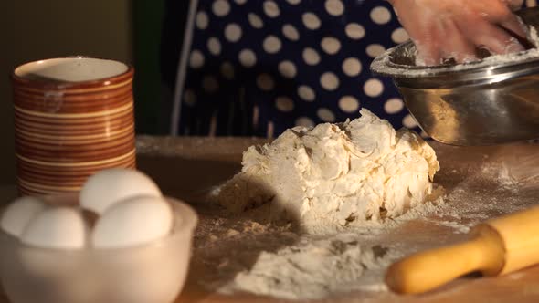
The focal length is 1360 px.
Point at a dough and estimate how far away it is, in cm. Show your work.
Position in the image: (334, 174)
Endpoints: (221, 187), (437, 161)
Apparent size = √((437 - 221)² + (187 - 161)²) = 218 px
Physical size ≈ 19.9 cm
Distance from the camera = focal length × physical size / apparent size = 1360 × 19.9 / 218 = 124.1 cm
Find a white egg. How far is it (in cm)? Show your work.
Position in the image: (115, 188)
Endpoints: (80, 195), (153, 181)
Apparent size = √((153 - 80)² + (195 - 181)²) = 74 px
Physical size ≈ 5.6 cm
Distance from the camera = focal length × physical size / apparent size = 1360 × 5.6 / 74 = 102.9 cm
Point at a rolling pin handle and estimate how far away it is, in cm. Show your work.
Position in the image: (448, 263)
Endpoints: (386, 283), (502, 245)
Apparent size = √((502 - 386)² + (283 - 245)²) = 122 px
Physical size ≈ 9.6 cm
Distance from the camera = focal length × physical size / apparent size = 1360 × 9.6 / 122 = 107.0 cm
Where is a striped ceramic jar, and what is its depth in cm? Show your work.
Position in the image: (70, 122)
Endpoints: (34, 193), (103, 60)
Apparent size = √((103 - 34)² + (193 - 60)²) = 150 px
Physical size ≈ 12.7 cm
Distance from the camera = focal length × physical size / apparent size = 1360 × 12.7 / 150 = 115.1 cm
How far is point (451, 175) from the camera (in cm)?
138.0
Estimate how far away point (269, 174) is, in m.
1.260
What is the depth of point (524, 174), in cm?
137.2
